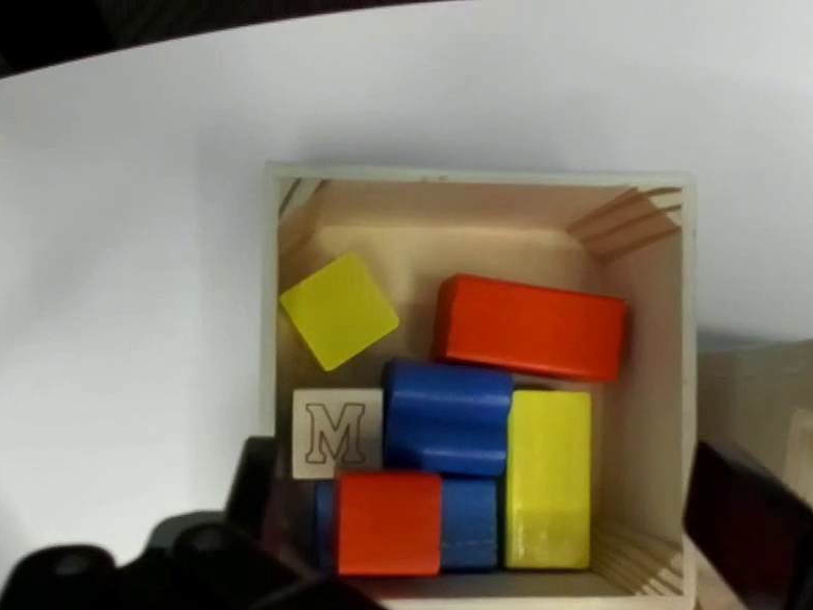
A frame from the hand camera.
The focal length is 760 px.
distance from the shallow wooden box at pixel (588,233) to the orange cube at pixel (514,326) - 5.2 centimetres
the orange cube at pixel (514,326) est. width - 2.9 centimetres
grip width for the yellow diamond-topped block at pixel (338,309) - 3.1 centimetres
the yellow diamond-topped block at pixel (338,309) distance to camera - 26.2 centimetres
longest side of the orange cube at pixel (514,326) - 6.4 centimetres
